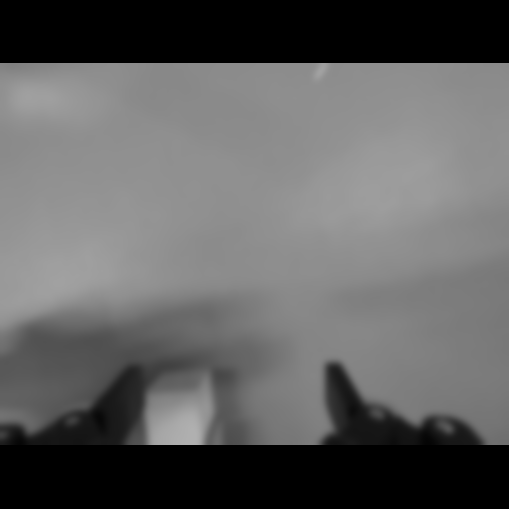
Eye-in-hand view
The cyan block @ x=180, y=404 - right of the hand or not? No
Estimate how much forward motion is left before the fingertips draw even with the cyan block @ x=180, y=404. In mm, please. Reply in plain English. 133 mm.
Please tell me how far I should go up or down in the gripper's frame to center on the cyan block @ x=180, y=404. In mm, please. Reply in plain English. 107 mm down in the tool frame.
